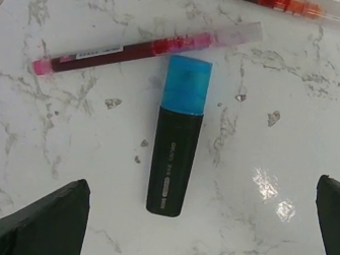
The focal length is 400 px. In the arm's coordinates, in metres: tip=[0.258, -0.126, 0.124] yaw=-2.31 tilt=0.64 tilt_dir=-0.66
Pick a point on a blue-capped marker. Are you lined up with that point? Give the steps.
Blue-capped marker: at (176, 141)
Going straight down, the gripper lands at: (214, 124)
Gap right in the image ≈ -0.022 m
Gap up in the image ≈ -0.008 m
Image right, in the arm's axes = (cos(yaw), sin(yaw)) = (cos(-2.31), sin(-2.31)) = (-0.674, -0.739)
Image up, in the arm's axes = (-sin(yaw), cos(yaw)) = (0.739, -0.674)
Move = gap right × image right + gap up × image up = -0.022 × (-0.674, -0.739) + (-0.008) × (0.739, -0.674) = (0.009, 0.022) m
Target = tip + move = (0.258, -0.126) + (0.009, 0.022) = (0.267, -0.104) m
Length of the move = √(0.009² + 0.022²) = 0.024 m
Lined up (within 0.02 m)? 0.024 ≥ 0.02, so no
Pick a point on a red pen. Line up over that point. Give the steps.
Red pen: at (144, 49)
Going straight down, the gripper lands at: (214, 124)
Gap right in the image ≈ -0.041 m
Gap up in the image ≈ 0.048 m
Image right, in the arm's axes = (cos(yaw), sin(yaw)) = (cos(-2.31), sin(-2.31)) = (-0.674, -0.739)
Image up, in the arm's axes = (-sin(yaw), cos(yaw)) = (0.739, -0.674)
Move = gap right × image right + gap up × image up = -0.041 × (-0.674, -0.739) + 0.048 × (0.739, -0.674) = (0.063, -0.002) m
Target = tip + move = (0.258, -0.126) + (0.063, -0.002) = (0.321, -0.128) m
Length of the move = √(0.063² + (-0.002)²) = 0.063 m
Lined up to begin with (within 0.02 m)? 0.063 ≥ 0.02, so no
